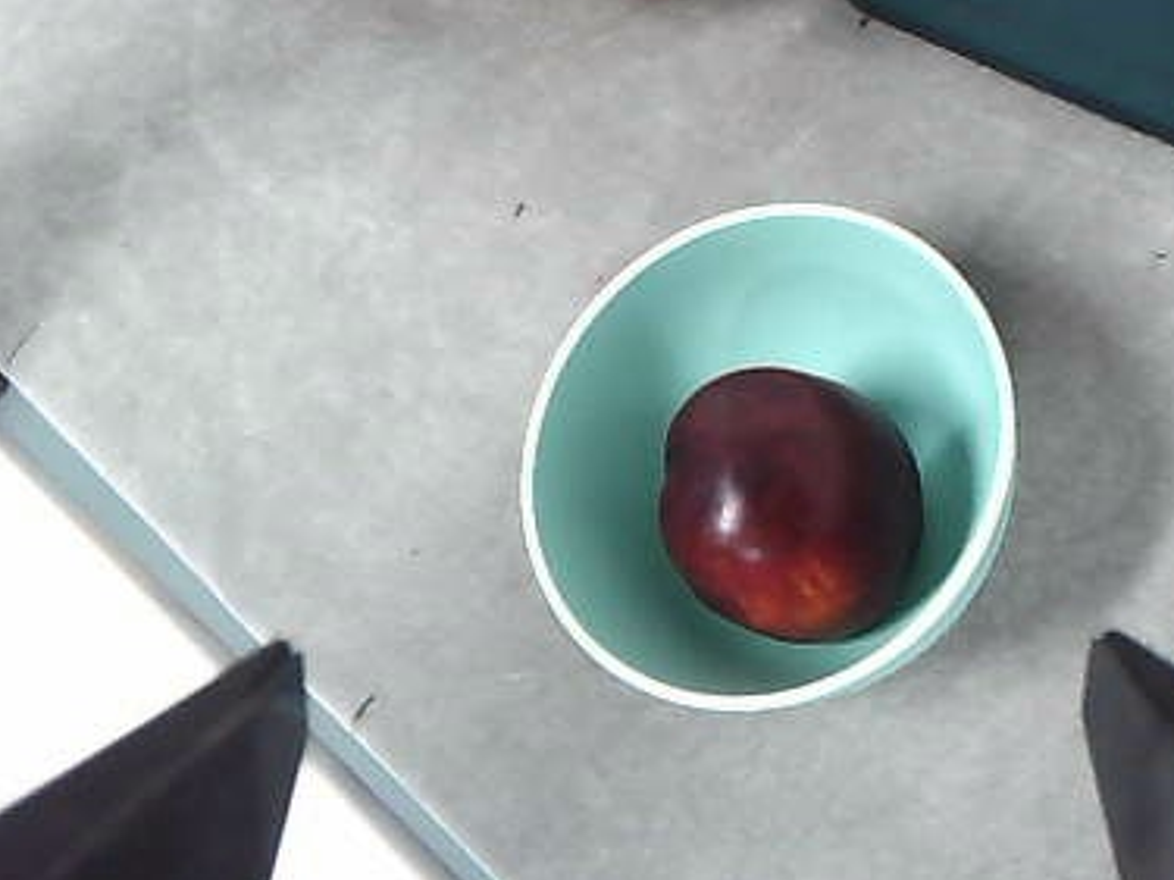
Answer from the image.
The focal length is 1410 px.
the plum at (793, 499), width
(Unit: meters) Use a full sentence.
In reality, the plum at (793, 499) is 0.061 m wide.
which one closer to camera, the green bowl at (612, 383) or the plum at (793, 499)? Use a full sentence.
Comparing the green bowl at (612, 383) and the plum at (793, 499), the smaller distance from the camera belongs to the plum.
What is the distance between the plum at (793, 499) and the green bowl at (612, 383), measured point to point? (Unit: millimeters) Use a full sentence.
The plum at (793, 499) and the green bowl at (612, 383) are 71 mm apart.
